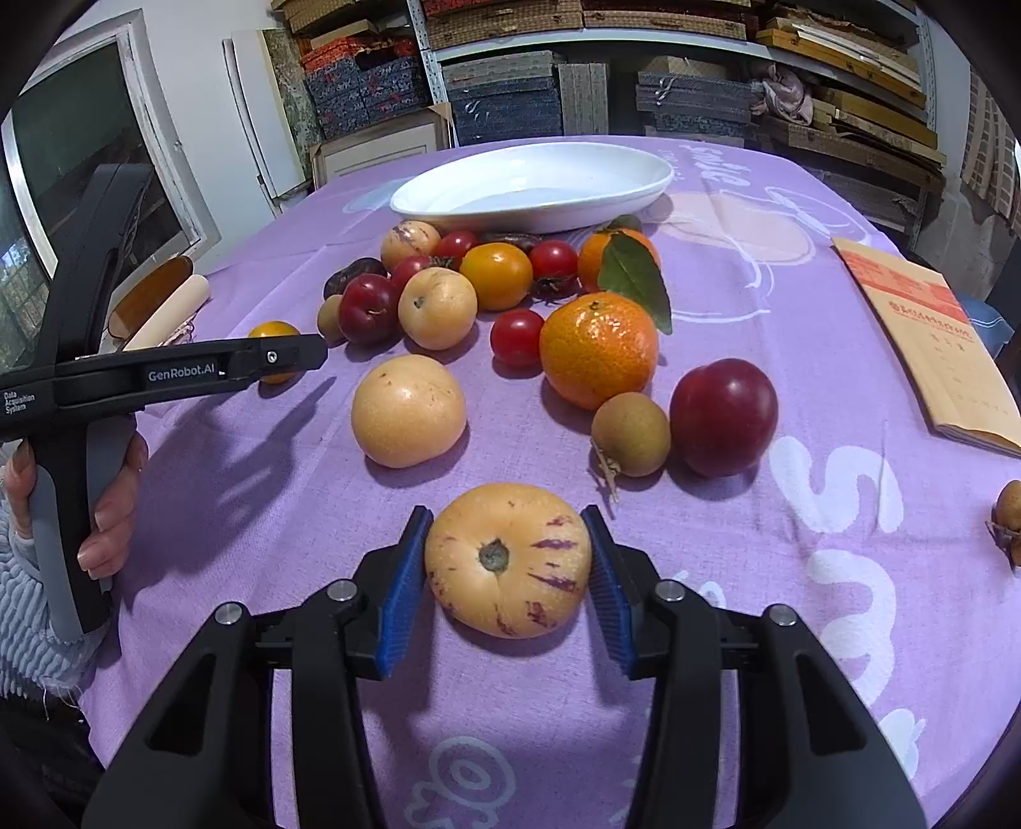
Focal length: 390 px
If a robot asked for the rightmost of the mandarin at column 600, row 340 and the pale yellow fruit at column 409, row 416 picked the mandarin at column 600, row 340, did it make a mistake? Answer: no
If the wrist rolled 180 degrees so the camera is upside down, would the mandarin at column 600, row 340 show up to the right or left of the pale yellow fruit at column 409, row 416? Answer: left
